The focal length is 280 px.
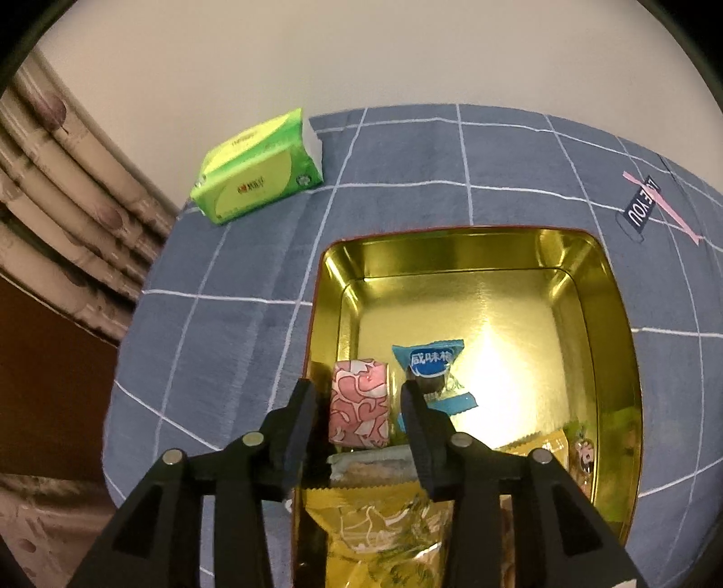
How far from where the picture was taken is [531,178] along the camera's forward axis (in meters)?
0.20

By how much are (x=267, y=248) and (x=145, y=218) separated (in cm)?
61.0

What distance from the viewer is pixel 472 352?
0.16m

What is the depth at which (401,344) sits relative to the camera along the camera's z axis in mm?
176

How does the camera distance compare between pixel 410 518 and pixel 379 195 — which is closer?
pixel 410 518

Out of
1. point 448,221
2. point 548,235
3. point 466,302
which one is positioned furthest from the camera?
point 448,221

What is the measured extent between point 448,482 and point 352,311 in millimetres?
140

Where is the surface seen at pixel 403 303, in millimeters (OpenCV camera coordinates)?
(32, -6, 186)

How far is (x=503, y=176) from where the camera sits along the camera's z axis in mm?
211

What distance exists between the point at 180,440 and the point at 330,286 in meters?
0.19

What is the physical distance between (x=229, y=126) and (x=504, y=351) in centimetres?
52.9

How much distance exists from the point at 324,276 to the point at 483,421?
0.420 ft

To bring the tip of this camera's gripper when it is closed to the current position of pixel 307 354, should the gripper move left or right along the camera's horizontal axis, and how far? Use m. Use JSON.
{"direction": "left", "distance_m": 0.024}

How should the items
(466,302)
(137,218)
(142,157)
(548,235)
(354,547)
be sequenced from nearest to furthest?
(354,547) → (548,235) → (466,302) → (142,157) → (137,218)

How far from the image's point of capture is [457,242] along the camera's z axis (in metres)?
0.15

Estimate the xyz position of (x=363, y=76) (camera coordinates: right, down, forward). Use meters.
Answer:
(0.009, -0.317, 0.273)

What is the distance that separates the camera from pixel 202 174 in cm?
23.8

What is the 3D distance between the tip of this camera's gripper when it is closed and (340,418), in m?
0.03

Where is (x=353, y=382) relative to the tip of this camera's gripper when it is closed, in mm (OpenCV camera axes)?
(-2, 4, 18)

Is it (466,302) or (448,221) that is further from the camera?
(448,221)

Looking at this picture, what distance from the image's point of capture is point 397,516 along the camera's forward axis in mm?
102

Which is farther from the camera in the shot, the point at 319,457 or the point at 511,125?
the point at 511,125

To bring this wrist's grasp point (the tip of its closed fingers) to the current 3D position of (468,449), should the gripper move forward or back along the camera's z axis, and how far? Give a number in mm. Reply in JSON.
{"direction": "back", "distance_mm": 61}

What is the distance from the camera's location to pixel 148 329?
256 mm

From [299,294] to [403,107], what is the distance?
298mm

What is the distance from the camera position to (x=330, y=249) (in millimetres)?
162

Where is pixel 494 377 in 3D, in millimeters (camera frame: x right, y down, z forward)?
(84, 40, 151)
